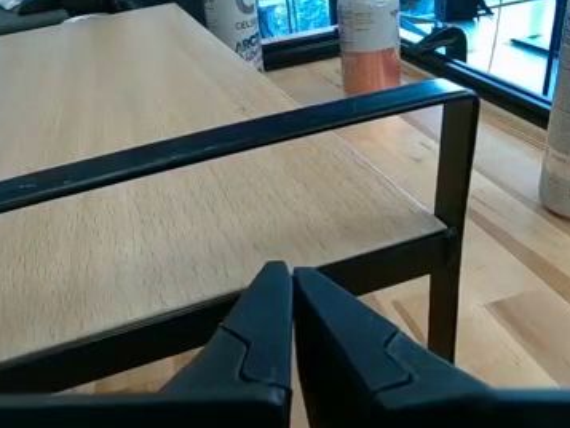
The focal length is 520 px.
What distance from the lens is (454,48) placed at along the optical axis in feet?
2.245

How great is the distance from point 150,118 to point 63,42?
20.1 centimetres

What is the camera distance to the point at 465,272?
32.9 cm

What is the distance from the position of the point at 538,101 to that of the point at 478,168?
13.1 centimetres

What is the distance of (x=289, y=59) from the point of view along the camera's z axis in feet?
2.516

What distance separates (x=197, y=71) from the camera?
0.263m

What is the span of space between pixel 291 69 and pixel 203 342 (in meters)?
0.663

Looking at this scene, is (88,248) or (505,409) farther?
(88,248)

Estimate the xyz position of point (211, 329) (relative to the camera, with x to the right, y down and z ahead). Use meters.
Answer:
(-0.016, 0.025, 0.113)

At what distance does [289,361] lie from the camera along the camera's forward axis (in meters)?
0.067

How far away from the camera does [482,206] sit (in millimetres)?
387

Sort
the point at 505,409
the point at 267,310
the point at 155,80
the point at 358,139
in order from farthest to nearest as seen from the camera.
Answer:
the point at 358,139
the point at 155,80
the point at 267,310
the point at 505,409

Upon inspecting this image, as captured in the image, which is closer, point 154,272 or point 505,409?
point 505,409

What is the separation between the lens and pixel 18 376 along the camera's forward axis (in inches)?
3.99

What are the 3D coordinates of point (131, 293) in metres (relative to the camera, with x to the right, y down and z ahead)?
(-0.034, 0.018, 0.115)

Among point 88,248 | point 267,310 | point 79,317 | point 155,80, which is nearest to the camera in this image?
point 267,310

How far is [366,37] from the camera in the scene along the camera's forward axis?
1.814ft

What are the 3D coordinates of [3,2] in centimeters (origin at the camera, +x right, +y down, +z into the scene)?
(-62.1, -46.7, 108.3)

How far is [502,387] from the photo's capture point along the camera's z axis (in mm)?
258

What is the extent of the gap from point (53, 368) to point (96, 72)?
211 mm

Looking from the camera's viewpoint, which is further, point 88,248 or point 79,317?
point 88,248

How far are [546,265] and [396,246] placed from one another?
0.798 feet

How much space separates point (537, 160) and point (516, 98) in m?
0.115
